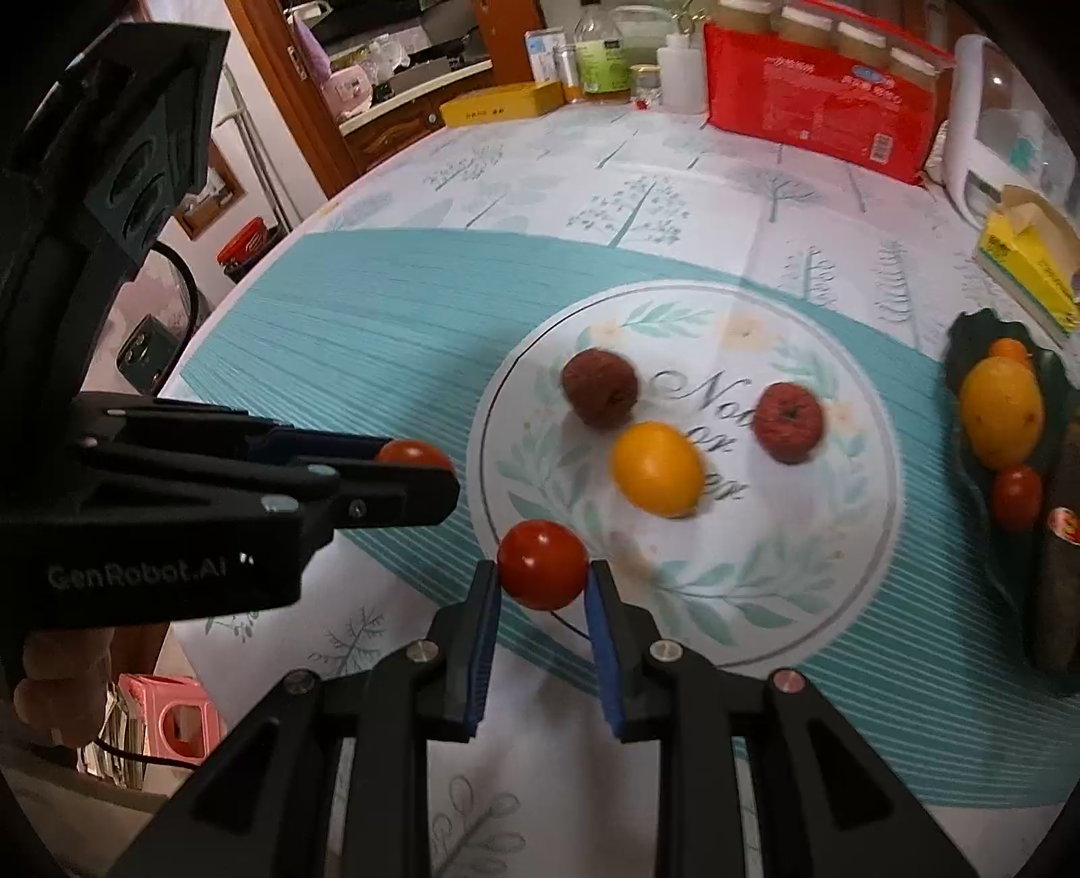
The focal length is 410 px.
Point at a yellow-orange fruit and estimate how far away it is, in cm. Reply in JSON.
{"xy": [657, 468], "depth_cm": 13.4}
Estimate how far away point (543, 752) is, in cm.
12.0
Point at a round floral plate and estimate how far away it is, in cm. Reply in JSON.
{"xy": [851, 595], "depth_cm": 12.0}
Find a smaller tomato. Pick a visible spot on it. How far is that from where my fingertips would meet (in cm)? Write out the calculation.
Where the fingertips would meet: pixel (545, 578), depth ≈ 12.9 cm
Smaller tomato: pixel (544, 564), depth ≈ 10.6 cm
Forward = object depth - fingertip depth = 10.6 - 12.9 = -2.3 cm
Right of the fingertips ≈ 0.0 cm
Down from the fingertips ≈ -1.0 cm
Distance = √(forward² + right² + down²) = √((-2.3)² + 0.0² + (-1.0)²) = 2.5 cm
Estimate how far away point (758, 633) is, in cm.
12.4
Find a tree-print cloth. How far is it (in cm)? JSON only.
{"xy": [379, 325], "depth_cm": 24.7}
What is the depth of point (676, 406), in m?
0.174
